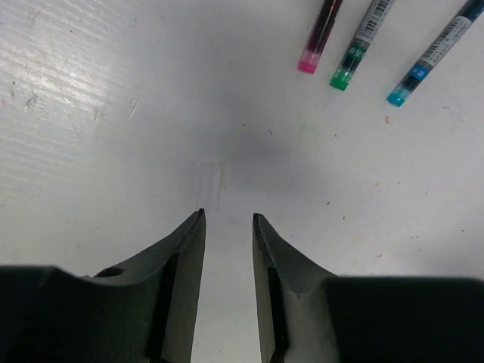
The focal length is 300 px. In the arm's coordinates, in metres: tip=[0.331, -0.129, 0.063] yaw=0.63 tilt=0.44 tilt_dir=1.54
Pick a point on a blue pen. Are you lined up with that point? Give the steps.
Blue pen: at (461, 24)
Spot straight below the gripper: (209, 168)
Gap right in the image: about 0.155 m
Gap up in the image: about 0.084 m
Image right, in the arm's axes = (cos(yaw), sin(yaw)) = (cos(0.63), sin(0.63)) = (0.808, 0.589)
Image up, in the arm's axes = (-sin(yaw), cos(yaw)) = (-0.589, 0.808)
Move = gap right * image right + gap up * image up = 0.155 * (0.808, 0.589) + 0.084 * (-0.589, 0.808) = (0.076, 0.159) m
Target = tip + move = (0.331, -0.129) + (0.076, 0.159) = (0.407, 0.030) m
Length of the move = sqrt(0.076^2 + 0.159^2) = 0.176 m
Lined up (within 0.02 m)? 0.176 >= 0.02, so no
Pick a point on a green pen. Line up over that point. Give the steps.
Green pen: at (364, 32)
Spot straight below the gripper: (209, 168)
Gap right in the image: about 0.091 m
Gap up in the image: about 0.081 m
Image right, in the arm's axes = (cos(yaw), sin(yaw)) = (cos(0.63), sin(0.63)) = (0.808, 0.589)
Image up, in the arm's axes = (-sin(yaw), cos(yaw)) = (-0.589, 0.808)
Move = gap right * image right + gap up * image up = 0.091 * (0.808, 0.589) + 0.081 * (-0.589, 0.808) = (0.026, 0.119) m
Target = tip + move = (0.331, -0.129) + (0.026, 0.119) = (0.357, -0.010) m
Length of the move = sqrt(0.026^2 + 0.119^2) = 0.122 m
Lined up before moving (within 0.02 m)? 0.122 >= 0.02, so no
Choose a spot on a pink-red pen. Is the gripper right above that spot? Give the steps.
Pink-red pen: at (321, 30)
Spot straight below the gripper: (209, 168)
Gap right in the image: about 0.064 m
Gap up in the image: about 0.082 m
Image right, in the arm's axes = (cos(yaw), sin(yaw)) = (cos(0.63), sin(0.63)) = (0.808, 0.589)
Image up, in the arm's axes = (-sin(yaw), cos(yaw)) = (-0.589, 0.808)
Move = gap right * image right + gap up * image up = 0.064 * (0.808, 0.589) + 0.082 * (-0.589, 0.808) = (0.003, 0.104) m
Target = tip + move = (0.331, -0.129) + (0.003, 0.104) = (0.334, -0.025) m
Length of the move = sqrt(0.003^2 + 0.104^2) = 0.104 m
Lined up (within 0.02 m)? 0.104 >= 0.02, so no
